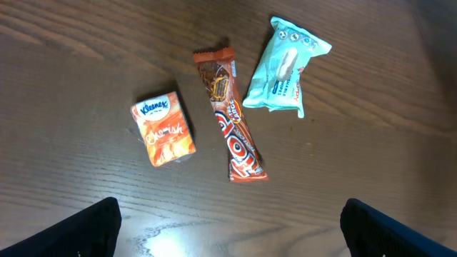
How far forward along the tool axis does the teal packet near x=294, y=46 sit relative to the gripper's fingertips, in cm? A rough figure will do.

~23 cm.

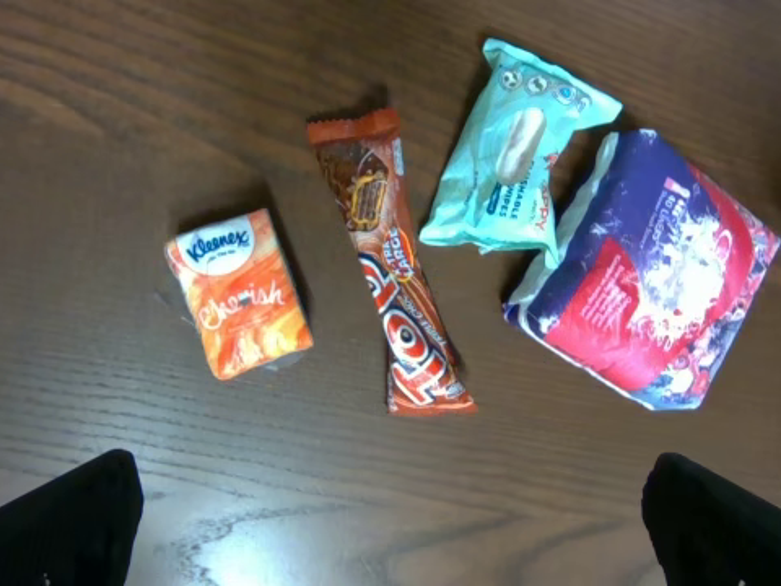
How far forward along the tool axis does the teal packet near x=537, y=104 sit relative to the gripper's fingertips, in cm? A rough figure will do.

~23 cm.

